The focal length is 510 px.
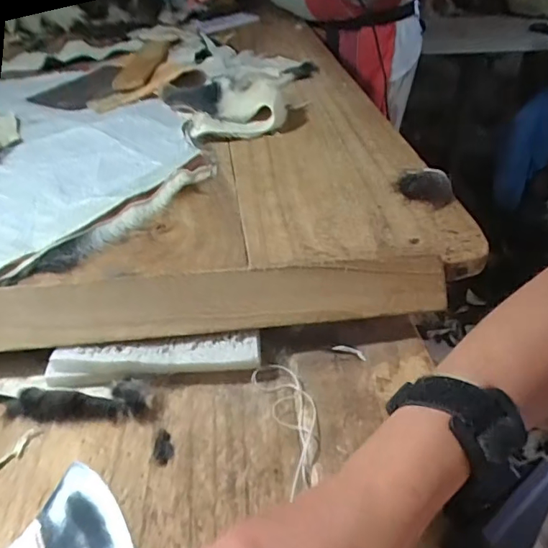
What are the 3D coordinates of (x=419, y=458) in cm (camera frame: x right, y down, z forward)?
(6.7, 8.5, 23.4)

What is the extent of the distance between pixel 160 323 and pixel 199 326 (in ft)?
0.094

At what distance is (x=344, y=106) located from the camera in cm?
65.0

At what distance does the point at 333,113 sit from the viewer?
25.20 inches

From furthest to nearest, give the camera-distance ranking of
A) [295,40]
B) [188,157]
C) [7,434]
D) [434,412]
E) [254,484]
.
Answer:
[295,40] > [188,157] > [7,434] > [254,484] > [434,412]

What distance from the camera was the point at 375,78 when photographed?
1.123 m

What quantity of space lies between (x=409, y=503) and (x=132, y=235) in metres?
0.322

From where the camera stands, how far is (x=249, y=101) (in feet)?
2.032

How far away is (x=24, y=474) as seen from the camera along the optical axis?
315 mm

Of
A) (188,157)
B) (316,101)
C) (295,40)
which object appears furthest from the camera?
(295,40)

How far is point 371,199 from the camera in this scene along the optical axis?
0.476 metres

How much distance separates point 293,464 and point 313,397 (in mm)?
52

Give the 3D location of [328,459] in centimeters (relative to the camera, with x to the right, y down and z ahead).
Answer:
(3.4, 11.5, 31.5)

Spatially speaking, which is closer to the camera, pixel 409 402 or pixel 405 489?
pixel 405 489

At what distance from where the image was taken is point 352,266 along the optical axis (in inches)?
14.83

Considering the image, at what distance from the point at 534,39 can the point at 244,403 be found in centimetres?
173.6

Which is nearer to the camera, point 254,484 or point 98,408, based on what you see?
point 254,484

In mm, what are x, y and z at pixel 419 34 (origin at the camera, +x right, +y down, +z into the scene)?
(327, -538, 1137)

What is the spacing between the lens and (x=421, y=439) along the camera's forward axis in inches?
9.51

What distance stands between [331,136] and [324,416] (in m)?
0.366

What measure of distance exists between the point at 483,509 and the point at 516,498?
0.019m

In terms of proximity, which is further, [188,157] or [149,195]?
[188,157]

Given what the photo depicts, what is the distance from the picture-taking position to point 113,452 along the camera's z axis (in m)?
0.324
